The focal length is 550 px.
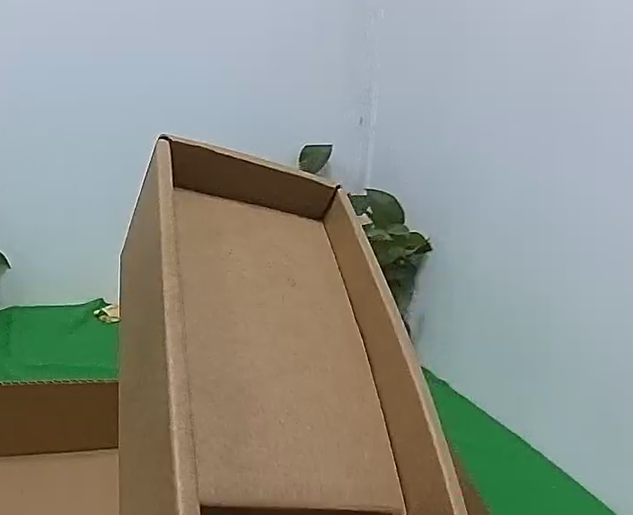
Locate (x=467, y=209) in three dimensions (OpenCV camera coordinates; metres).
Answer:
(0.337, -0.116, 1.205)

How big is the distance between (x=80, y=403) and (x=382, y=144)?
1236mm

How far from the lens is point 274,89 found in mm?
1443

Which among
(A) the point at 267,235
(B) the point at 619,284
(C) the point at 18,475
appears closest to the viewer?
(A) the point at 267,235

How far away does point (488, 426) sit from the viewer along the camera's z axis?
1019 mm

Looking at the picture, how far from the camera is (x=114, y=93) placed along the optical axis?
4.133 ft

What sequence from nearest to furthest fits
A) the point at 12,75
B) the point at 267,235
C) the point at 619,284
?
the point at 267,235, the point at 619,284, the point at 12,75

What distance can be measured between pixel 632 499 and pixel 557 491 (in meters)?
0.138

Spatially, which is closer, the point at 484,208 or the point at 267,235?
the point at 267,235

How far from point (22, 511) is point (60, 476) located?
0.175ft

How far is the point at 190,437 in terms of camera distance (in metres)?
0.120

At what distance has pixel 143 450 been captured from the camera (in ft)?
0.434

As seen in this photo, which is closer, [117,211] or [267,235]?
[267,235]

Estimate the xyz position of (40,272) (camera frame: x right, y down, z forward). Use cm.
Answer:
(-68.8, 1.8, 127.7)

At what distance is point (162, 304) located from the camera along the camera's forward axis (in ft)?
0.493

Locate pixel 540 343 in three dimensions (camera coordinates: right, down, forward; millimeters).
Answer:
(433, 137, 988)

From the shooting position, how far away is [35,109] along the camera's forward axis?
1174 millimetres

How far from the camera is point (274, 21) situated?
4.607ft

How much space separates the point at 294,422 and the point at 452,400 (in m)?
1.036

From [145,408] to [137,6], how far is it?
4.406 ft

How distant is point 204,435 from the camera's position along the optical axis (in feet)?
0.503

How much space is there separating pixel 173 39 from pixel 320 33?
403 millimetres

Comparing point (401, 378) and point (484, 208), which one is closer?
point (401, 378)
